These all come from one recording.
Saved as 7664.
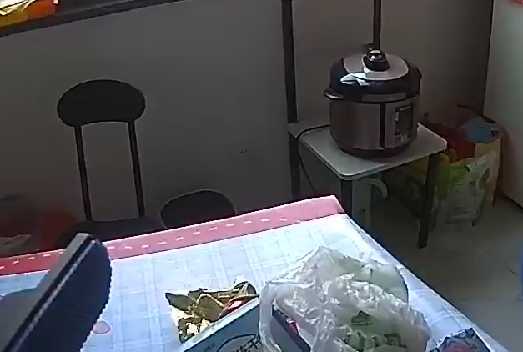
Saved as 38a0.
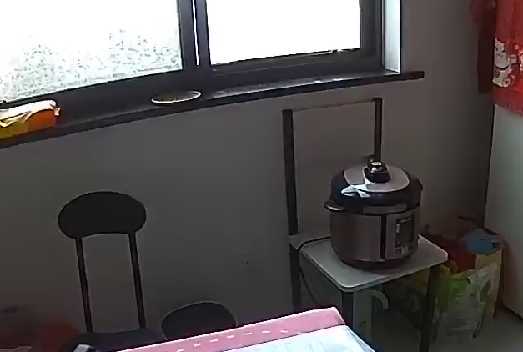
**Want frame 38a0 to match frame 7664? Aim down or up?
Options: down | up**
down

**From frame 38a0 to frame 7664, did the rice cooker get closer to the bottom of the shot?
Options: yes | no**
no

